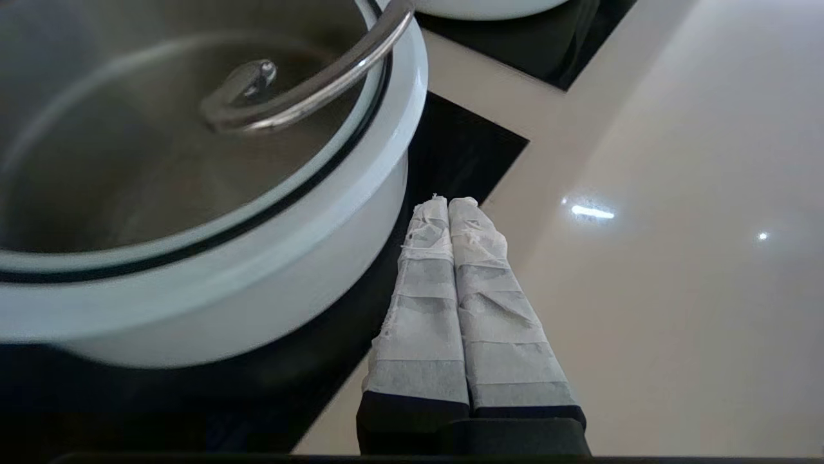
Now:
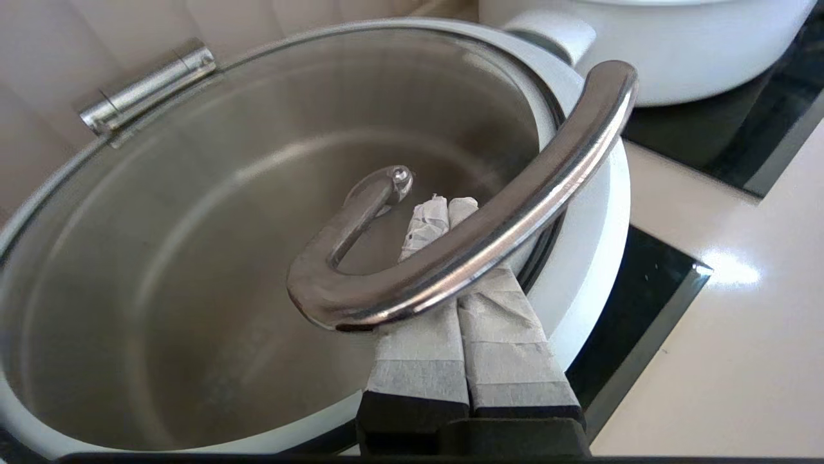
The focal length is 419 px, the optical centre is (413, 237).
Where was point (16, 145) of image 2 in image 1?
out of view
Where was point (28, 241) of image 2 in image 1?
out of view
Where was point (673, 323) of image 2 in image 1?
[500, 182]
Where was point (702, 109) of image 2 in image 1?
[534, 26]
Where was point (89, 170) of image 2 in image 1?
out of view
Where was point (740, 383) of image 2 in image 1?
[543, 219]
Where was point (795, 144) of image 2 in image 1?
[596, 53]
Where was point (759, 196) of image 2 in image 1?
[569, 91]
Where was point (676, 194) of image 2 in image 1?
[510, 90]
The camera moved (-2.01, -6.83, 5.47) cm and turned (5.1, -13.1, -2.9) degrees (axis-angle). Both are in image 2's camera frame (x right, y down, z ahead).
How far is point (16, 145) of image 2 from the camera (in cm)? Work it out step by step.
Match in image 1: out of view, so can't triangulate
Depth by eye ≈ 34.9 cm
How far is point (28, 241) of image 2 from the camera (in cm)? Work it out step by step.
Match in image 1: out of view, so can't triangulate
Depth by eye ≈ 24.5 cm
